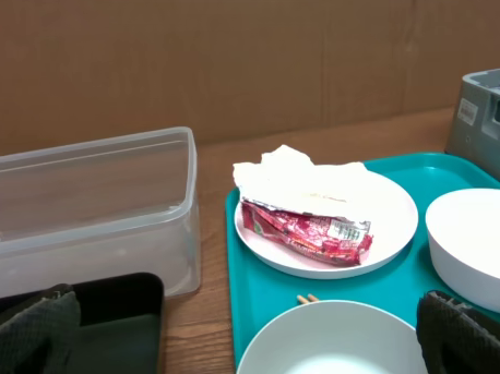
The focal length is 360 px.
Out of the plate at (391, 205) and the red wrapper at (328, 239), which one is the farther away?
the plate
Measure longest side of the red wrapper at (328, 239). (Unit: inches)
4.8in
